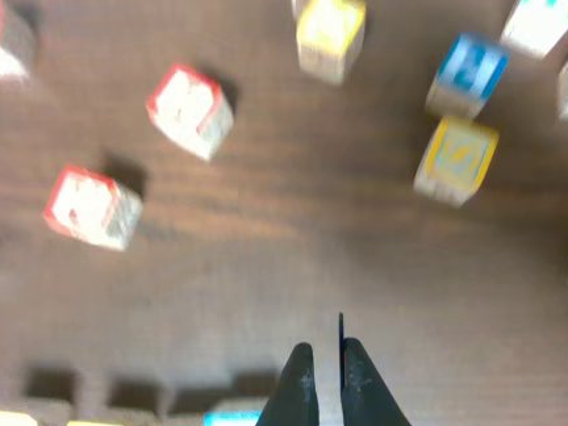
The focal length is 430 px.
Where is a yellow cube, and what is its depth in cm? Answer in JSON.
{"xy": [331, 21], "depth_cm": 23.3}
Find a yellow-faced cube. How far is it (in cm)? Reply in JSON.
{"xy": [463, 142], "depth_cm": 21.6}
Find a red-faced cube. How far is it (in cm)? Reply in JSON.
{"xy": [92, 213], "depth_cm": 21.7}
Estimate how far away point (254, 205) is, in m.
0.24
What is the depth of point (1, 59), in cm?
25.3
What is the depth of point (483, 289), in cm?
23.1
